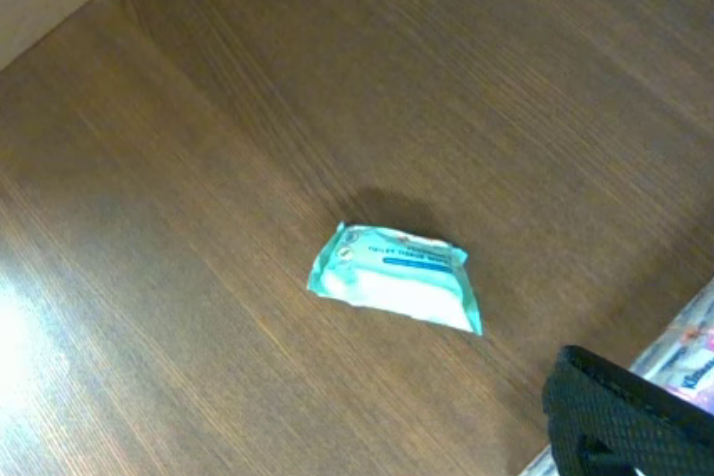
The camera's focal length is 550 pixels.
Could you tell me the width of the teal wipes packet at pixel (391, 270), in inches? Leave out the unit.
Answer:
2.3
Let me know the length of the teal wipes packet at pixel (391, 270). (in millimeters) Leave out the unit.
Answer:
112
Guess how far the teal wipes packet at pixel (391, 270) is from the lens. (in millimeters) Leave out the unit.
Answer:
390
